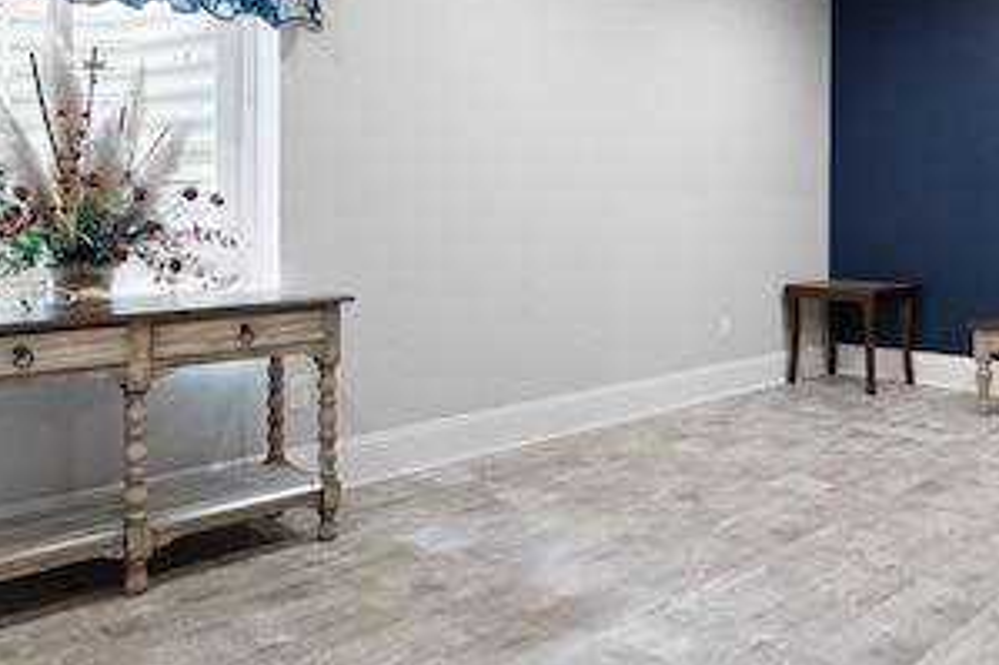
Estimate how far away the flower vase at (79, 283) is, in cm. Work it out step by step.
Edges: (50, 283), (114, 283)
Real span ≈ 19.3 cm
Apparent span = 114 − 50 = 64 px
Focal length ≈ 970 px
Depth = focal length × real span / apparent span = 970 × 19.3 / 64 = 292.5 cm
